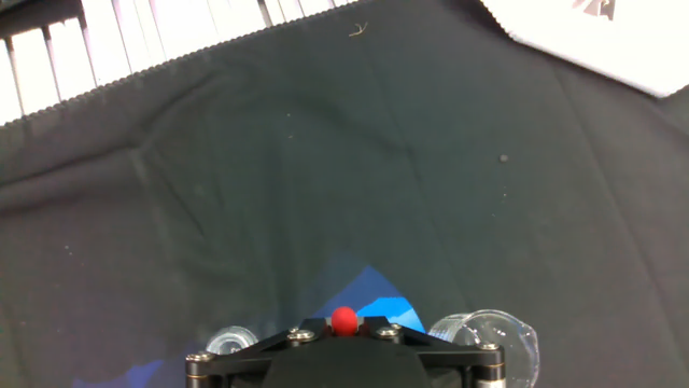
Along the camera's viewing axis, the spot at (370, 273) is 519 mm out.
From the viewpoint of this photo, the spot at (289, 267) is 510 mm away.
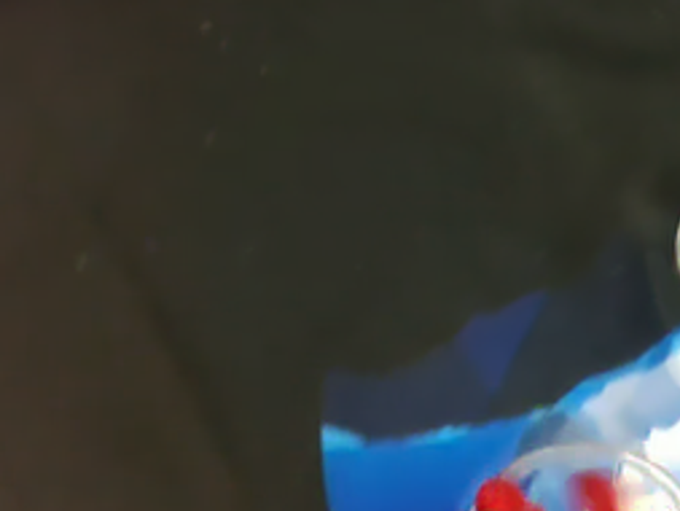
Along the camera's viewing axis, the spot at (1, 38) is 448 mm out.
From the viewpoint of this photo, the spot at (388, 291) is 435 mm away.
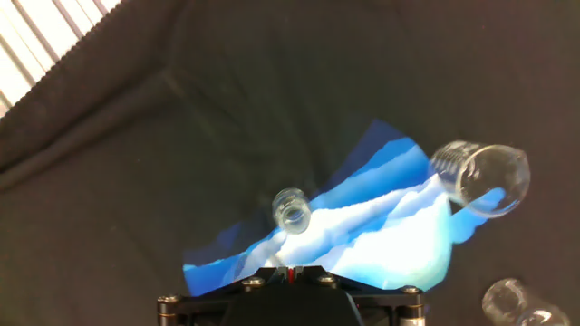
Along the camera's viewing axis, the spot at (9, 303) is 518 mm out.
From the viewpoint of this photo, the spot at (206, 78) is 515 mm away.
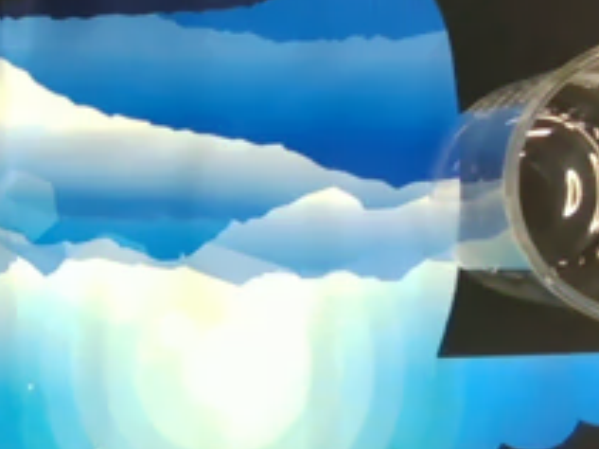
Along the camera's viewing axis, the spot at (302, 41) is 454 mm out.
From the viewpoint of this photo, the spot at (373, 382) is 460 mm away.
